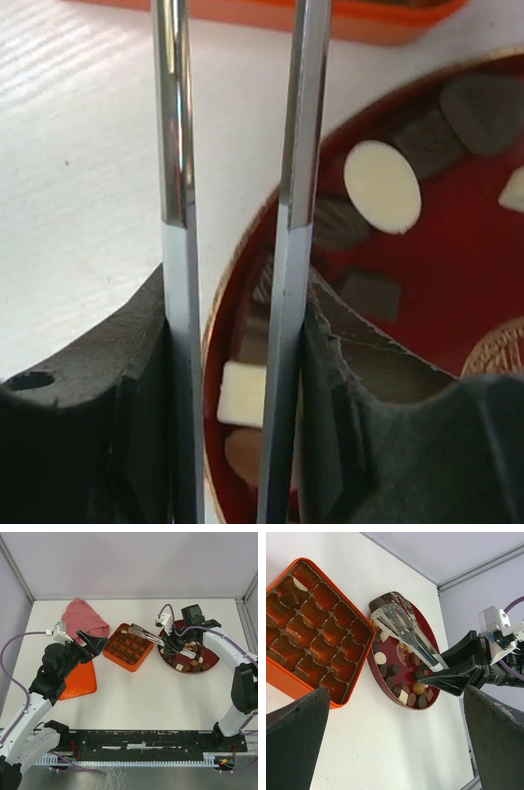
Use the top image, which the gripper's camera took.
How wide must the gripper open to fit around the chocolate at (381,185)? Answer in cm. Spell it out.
Three centimetres.

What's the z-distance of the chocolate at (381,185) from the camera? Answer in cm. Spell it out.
Twenty-four centimetres.

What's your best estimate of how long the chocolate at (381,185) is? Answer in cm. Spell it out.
Four centimetres.

